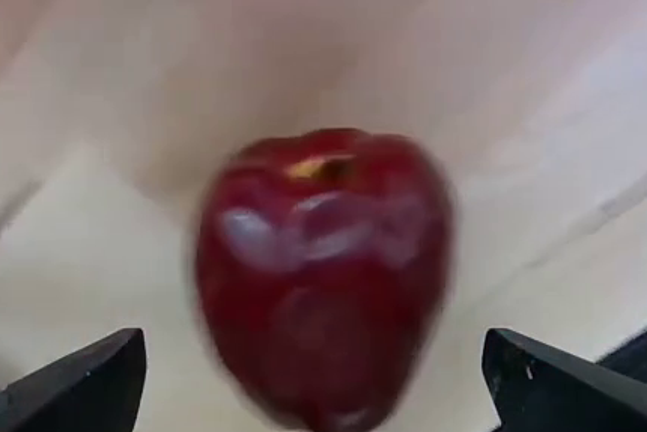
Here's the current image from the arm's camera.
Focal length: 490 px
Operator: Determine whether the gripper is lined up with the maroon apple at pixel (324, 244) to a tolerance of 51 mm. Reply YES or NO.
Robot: YES
